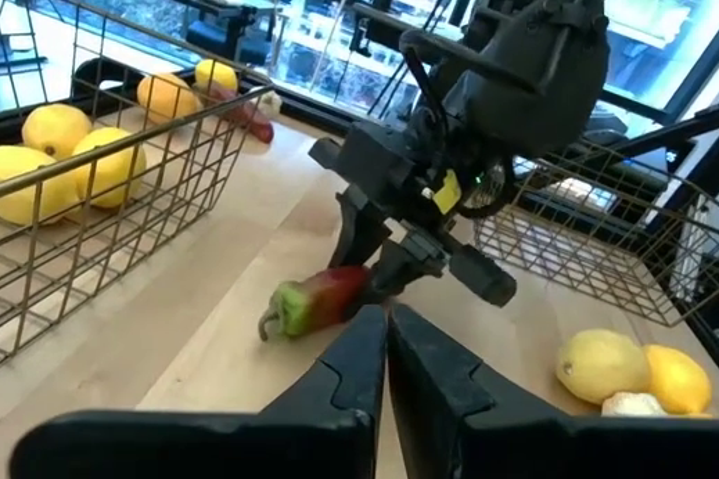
Question: To make more packing room between the gripper and the yellow lemon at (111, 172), which direction should the yellow lemon be pushed, as seen from the camera, left or right?
Answer: left

Question: If I'm looking into the lens and want the yellow lemon moved next to the garlic bulb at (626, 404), do I move it to my right or left?
Answer: left

Question: If the screen darkens row by row starting at the bottom, which of the garlic bulb or the yellow lemon goes dark first?
Answer: the garlic bulb

